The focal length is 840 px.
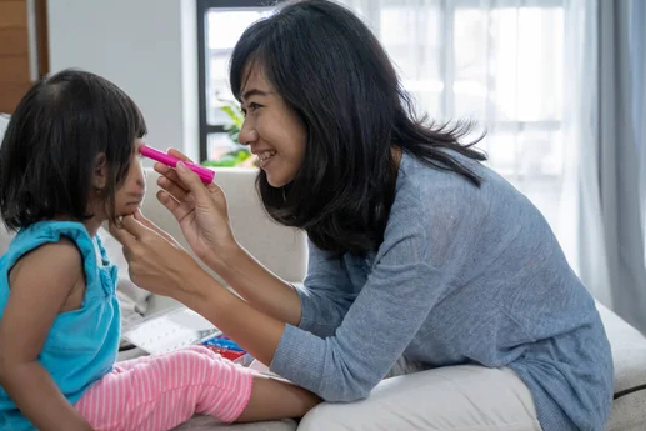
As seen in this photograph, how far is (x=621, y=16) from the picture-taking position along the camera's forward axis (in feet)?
9.68

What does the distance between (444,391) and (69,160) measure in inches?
24.9

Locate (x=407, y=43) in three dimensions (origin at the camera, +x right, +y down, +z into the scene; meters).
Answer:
(0.31, -0.63, 3.07)

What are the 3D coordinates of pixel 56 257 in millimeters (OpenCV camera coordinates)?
(-351, 56, 1099)

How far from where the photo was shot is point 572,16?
301 cm

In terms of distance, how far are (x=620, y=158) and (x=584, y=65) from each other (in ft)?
1.17

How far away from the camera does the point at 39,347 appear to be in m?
1.08

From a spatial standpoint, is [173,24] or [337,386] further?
[173,24]

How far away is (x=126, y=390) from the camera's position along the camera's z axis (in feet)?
3.92

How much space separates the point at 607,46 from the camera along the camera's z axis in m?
2.99

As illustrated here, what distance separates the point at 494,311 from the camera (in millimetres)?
1269

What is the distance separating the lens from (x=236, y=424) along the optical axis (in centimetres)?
128

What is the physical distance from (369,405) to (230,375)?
214 mm

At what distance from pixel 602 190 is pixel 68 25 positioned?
80.0 inches

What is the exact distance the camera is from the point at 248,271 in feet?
4.56

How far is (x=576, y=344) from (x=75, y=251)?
2.50 feet

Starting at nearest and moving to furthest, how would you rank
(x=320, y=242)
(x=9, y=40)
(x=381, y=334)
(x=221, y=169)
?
(x=381, y=334), (x=320, y=242), (x=221, y=169), (x=9, y=40)

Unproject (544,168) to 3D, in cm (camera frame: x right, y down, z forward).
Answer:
(83, -18, 314)

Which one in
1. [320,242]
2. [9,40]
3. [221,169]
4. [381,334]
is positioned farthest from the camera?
[9,40]

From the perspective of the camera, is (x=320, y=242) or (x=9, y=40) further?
(x=9, y=40)

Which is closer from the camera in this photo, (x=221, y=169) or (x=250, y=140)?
(x=250, y=140)

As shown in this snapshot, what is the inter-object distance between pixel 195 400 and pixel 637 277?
216 centimetres

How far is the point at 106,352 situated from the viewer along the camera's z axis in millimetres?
1224
